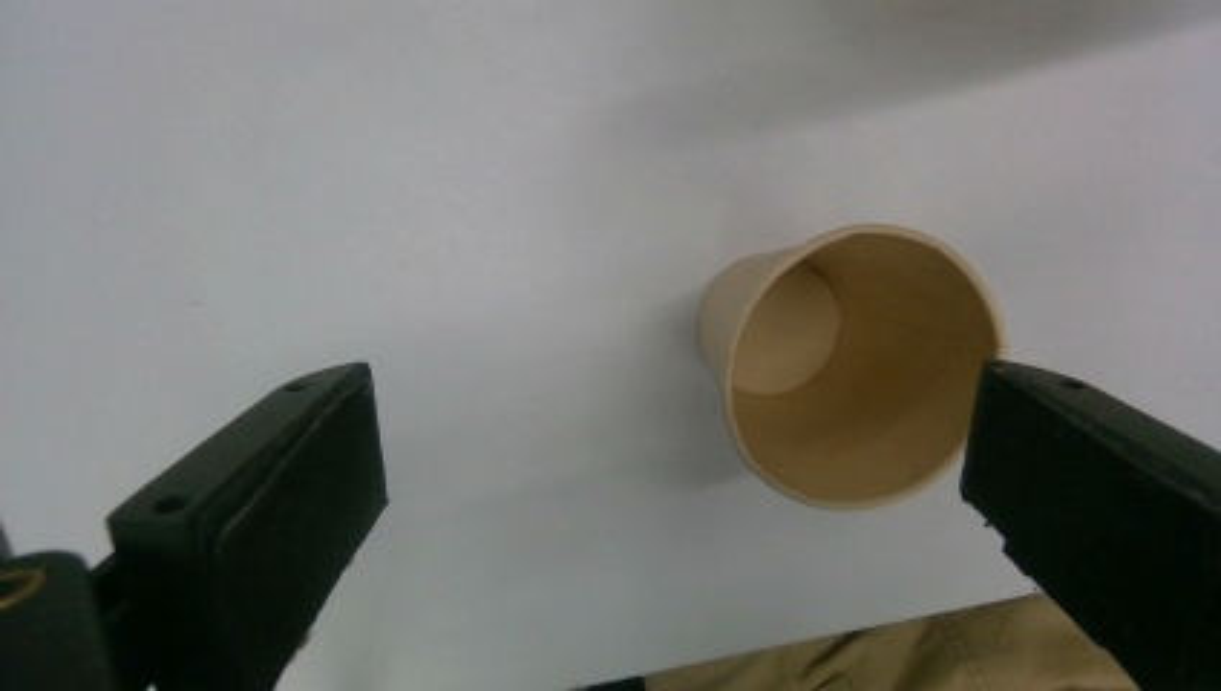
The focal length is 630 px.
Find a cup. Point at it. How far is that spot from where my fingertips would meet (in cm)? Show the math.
Where the fingertips would meet: at (664, 387), depth ≈ 11.4 cm
Cup: at (848, 358), depth ≈ 22.5 cm
Ahead = object depth − fingertip depth = 22.5 − 11.4 = 11.1 cm
Right of the fingertips ≈ 7.6 cm
Down from the fingertips ≈ -0.3 cm
Total distance = √(ahead² + right² + down²) = √(11.1² + 7.6² + (-0.3)²) = 13.5 cm
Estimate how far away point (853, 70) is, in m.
0.216
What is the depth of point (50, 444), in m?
0.224
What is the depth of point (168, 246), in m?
0.212
